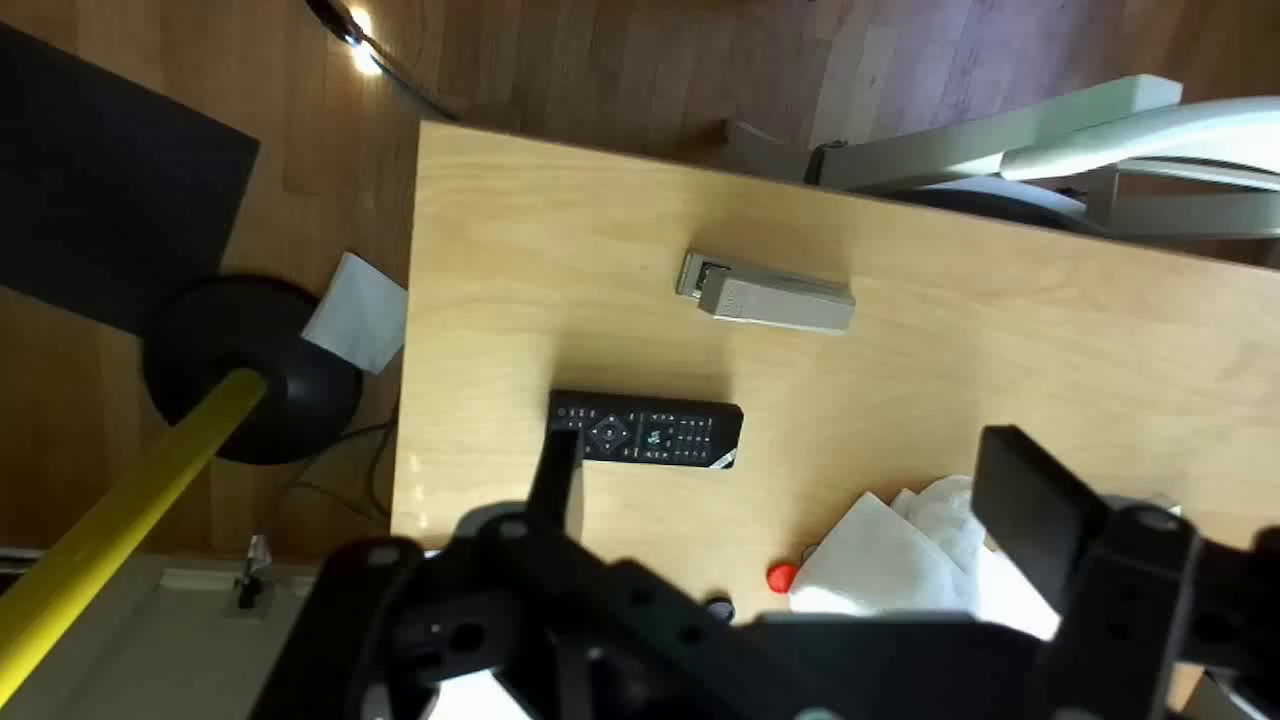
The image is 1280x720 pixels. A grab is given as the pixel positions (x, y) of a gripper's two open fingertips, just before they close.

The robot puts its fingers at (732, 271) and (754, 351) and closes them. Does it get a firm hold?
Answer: No

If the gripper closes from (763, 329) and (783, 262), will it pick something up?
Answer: Yes

